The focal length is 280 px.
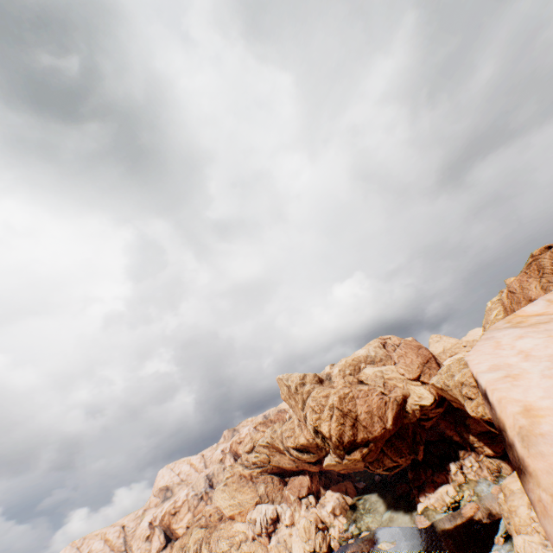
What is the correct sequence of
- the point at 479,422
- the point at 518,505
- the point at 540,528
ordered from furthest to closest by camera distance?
the point at 479,422
the point at 518,505
the point at 540,528

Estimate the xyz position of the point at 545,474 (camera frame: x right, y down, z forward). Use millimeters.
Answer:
(3675, 2708, 3775)

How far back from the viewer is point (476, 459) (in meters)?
73.3

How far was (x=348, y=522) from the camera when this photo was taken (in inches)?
3125

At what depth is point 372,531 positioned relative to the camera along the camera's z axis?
73.0m

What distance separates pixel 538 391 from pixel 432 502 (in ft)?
292

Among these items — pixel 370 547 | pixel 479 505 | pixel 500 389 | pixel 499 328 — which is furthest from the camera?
pixel 370 547

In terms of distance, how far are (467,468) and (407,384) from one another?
85.2 feet

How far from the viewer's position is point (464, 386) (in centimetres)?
5572

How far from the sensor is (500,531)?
49.6 m

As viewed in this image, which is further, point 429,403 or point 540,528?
point 429,403

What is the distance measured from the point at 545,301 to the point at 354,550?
90.7 metres

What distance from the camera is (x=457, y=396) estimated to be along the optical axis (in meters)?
59.7

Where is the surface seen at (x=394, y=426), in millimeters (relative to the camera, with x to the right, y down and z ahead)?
(28313, 35988, 66375)

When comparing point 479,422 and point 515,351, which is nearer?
point 515,351

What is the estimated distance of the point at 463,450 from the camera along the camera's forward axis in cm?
7462

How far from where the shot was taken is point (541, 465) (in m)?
3.87

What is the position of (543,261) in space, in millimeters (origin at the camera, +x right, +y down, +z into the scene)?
(51654, -2921, 53406)

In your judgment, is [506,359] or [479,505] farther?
[479,505]

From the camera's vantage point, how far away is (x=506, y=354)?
6.02 metres

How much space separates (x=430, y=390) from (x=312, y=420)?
32.3m

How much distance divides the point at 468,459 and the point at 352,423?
117 feet

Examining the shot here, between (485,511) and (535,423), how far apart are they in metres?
82.6
